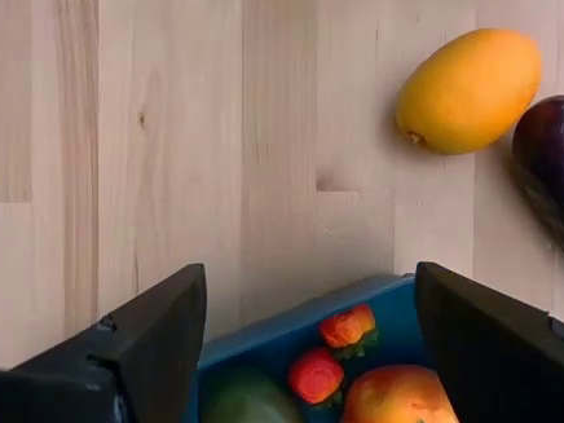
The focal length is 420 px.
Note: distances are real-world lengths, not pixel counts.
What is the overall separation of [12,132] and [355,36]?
228 mm

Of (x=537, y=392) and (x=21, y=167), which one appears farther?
(x=21, y=167)

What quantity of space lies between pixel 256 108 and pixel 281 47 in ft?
0.131

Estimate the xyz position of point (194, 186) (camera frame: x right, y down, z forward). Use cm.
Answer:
(-5.5, -1.5, 26.3)

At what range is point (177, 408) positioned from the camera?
0.082 metres

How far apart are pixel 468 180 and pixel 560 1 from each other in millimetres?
115

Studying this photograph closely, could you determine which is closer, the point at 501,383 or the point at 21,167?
the point at 501,383

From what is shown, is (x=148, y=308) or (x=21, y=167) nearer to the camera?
(x=148, y=308)

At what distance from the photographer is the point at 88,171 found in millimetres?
267

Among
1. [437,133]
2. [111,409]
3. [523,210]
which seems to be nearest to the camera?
[111,409]

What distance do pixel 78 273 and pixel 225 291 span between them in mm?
98

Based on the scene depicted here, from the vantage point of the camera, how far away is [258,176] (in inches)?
10.27

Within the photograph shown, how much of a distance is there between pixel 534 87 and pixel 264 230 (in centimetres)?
16.3

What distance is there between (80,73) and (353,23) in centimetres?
17.5

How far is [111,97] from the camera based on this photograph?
26.5 centimetres

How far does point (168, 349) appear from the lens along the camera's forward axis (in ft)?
0.253

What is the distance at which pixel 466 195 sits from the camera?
254mm

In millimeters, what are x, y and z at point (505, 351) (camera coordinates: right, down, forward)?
(38, 24, 72)

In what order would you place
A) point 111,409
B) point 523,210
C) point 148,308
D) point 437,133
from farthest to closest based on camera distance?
point 523,210 > point 437,133 > point 148,308 > point 111,409

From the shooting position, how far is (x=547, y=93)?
0.817 feet

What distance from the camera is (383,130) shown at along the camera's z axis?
0.839 ft

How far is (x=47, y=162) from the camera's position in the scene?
268 millimetres

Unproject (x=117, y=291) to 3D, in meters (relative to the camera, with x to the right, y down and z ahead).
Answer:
(-0.107, 0.052, 0.268)
